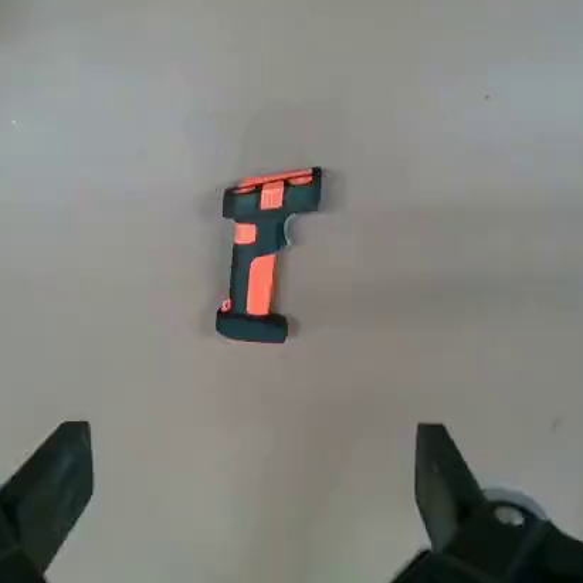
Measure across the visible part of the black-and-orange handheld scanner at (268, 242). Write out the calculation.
Real size: about 18.2 cm
Edges: (263, 342), (273, 175)
Size in the image = sqrt((273 - 263)^2 + (342 - 175)^2) = 167 px
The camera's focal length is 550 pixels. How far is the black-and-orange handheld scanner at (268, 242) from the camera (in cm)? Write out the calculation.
Distance = focal length * real size / size in the image = 550 * 18.2 / 167 = 59.9 cm
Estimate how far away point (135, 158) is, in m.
0.594
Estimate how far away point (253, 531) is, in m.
0.663
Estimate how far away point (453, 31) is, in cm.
58.5
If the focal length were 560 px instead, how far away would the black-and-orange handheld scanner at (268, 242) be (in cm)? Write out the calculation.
Distance = focal length * real size / size in the image = 560 * 18.2 / 167 = 61.0 cm
